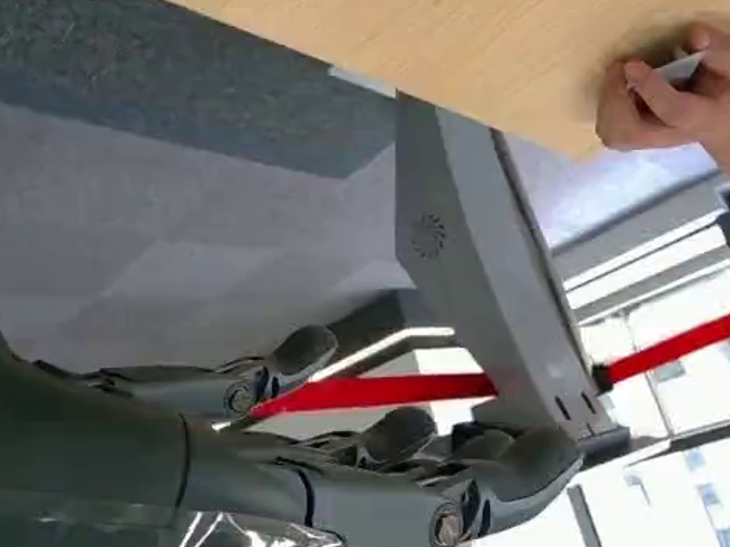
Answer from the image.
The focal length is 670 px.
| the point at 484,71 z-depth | 0.438 m. |
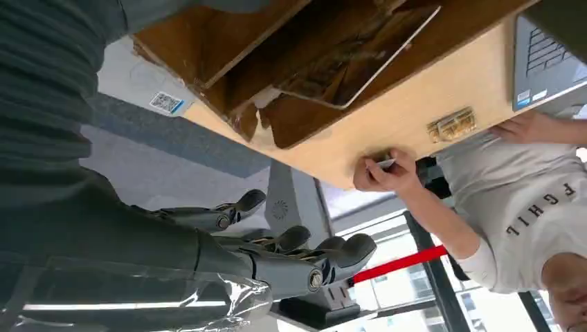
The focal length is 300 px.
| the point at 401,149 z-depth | 0.562 m. |
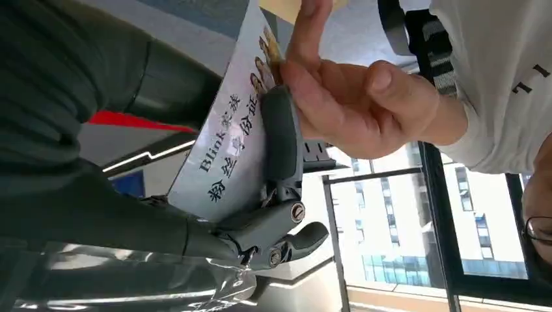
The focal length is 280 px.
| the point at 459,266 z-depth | 2.821 m. |
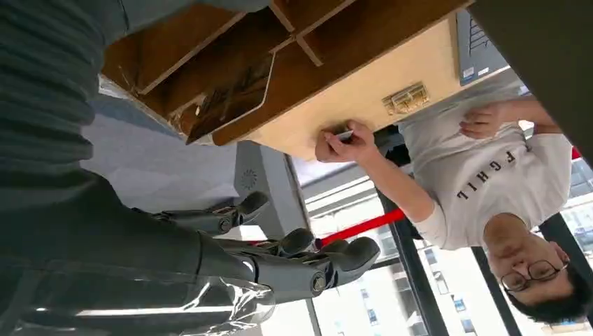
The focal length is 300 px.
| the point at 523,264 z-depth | 0.746 m. |
